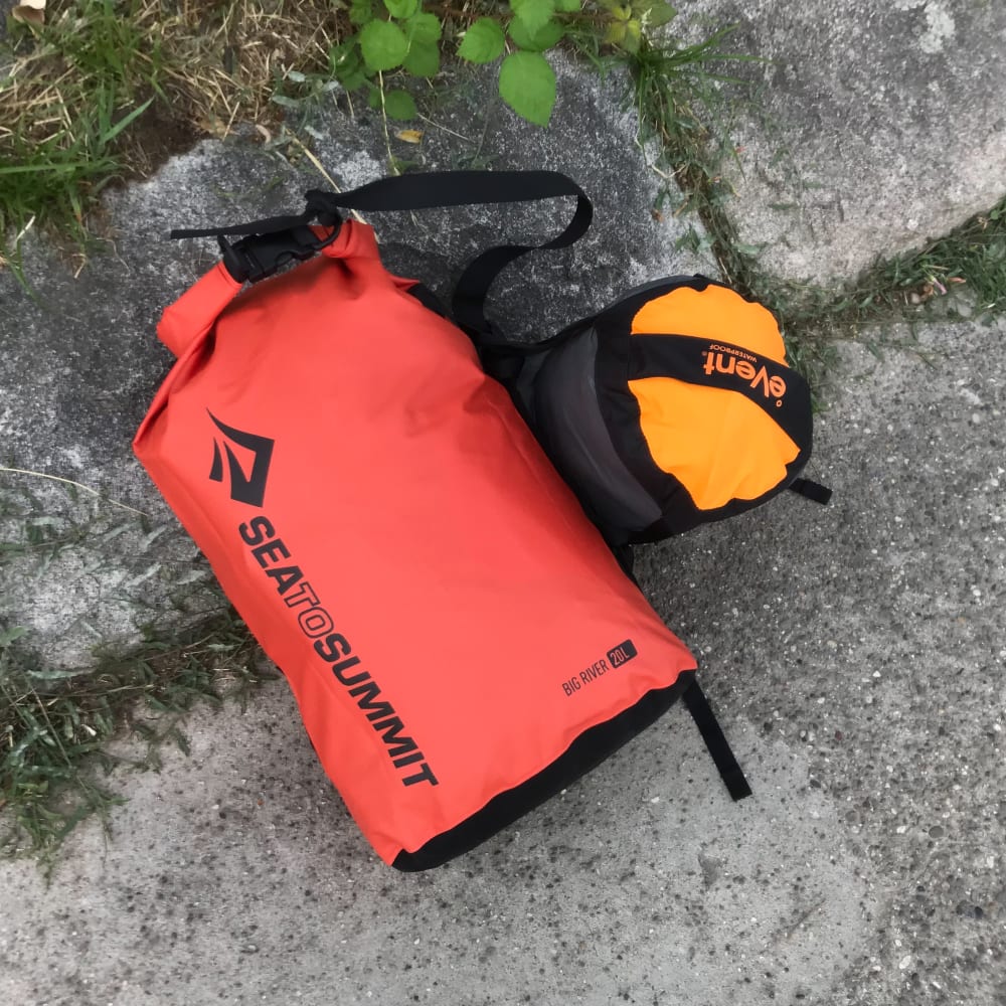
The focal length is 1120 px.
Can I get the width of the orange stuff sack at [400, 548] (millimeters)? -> Approx. 220 millimeters
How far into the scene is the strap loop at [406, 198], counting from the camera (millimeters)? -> Approx. 722 millimeters
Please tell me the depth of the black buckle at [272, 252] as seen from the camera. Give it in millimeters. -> Approx. 720 millimeters
